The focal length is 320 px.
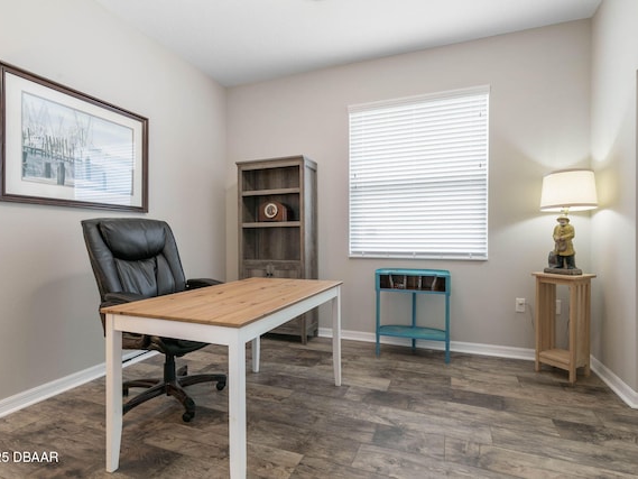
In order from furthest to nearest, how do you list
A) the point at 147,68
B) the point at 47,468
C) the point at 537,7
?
the point at 147,68, the point at 537,7, the point at 47,468

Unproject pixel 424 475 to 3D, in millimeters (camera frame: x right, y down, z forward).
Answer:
(440, 980, 1340)

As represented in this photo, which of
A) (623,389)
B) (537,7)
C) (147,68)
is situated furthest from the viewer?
(147,68)

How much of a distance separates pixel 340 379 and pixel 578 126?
2649mm

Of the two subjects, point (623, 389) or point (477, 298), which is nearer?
point (623, 389)

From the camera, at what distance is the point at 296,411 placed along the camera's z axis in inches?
73.5

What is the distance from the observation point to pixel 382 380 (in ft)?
7.41

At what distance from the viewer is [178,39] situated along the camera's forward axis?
2.83m

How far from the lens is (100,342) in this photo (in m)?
2.41

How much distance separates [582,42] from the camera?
2.47m

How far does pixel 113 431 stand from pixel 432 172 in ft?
9.19

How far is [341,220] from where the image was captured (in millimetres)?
3224

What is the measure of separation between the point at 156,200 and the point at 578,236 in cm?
350

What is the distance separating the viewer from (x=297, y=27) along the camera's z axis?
2634mm

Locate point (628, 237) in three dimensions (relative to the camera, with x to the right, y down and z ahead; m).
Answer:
(1.88, -0.01, 1.93)

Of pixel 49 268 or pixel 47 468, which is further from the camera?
pixel 49 268

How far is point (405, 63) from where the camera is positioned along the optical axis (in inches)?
117

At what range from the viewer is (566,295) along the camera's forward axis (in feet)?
8.34

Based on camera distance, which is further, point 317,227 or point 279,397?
point 317,227

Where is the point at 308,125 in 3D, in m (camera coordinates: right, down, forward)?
(-0.10, -1.18, 3.35)

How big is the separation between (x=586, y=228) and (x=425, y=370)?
5.50ft

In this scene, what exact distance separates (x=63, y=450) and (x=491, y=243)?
3068mm

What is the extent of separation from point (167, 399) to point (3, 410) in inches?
33.7
